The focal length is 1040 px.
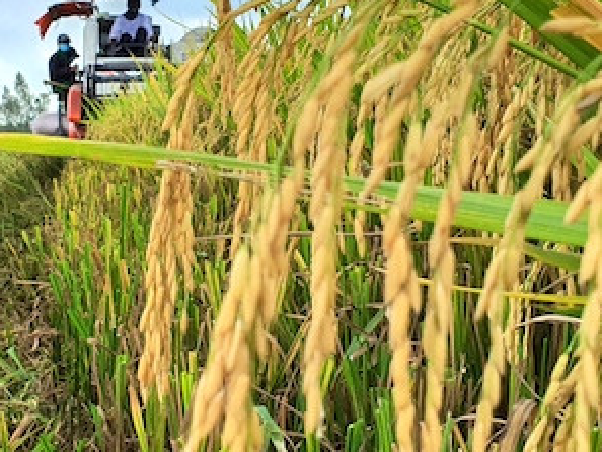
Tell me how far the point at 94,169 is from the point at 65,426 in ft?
6.73

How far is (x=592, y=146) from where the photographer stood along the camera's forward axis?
1.34 meters

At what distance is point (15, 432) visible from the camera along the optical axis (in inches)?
107

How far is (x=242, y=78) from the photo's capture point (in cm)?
81

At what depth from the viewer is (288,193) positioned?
0.39 meters

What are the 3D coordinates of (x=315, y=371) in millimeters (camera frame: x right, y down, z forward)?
(4, 54, 396)

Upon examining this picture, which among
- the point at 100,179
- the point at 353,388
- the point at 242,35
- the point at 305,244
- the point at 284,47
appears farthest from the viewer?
the point at 100,179

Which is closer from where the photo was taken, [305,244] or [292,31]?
[292,31]

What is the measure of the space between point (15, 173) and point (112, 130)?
4.95 feet

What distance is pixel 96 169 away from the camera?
4.55 meters

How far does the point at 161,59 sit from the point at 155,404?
8.70 feet

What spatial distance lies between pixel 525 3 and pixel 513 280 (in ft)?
1.36

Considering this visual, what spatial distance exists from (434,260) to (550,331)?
1189mm

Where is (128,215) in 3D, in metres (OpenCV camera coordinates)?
(-0.51, -0.03, 3.07)

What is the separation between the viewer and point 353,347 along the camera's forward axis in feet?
5.44

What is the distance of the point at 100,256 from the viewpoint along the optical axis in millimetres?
3029

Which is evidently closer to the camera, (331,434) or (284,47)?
(284,47)

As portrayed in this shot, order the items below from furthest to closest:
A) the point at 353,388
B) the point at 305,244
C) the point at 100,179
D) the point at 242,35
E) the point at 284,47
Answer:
1. the point at 100,179
2. the point at 242,35
3. the point at 305,244
4. the point at 353,388
5. the point at 284,47

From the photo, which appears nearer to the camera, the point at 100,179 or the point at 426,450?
the point at 426,450

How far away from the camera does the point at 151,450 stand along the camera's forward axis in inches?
73.6

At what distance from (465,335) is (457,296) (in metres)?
0.08

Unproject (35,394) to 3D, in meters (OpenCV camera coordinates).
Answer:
(-0.78, 0.50, 3.04)

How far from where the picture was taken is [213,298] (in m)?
1.86
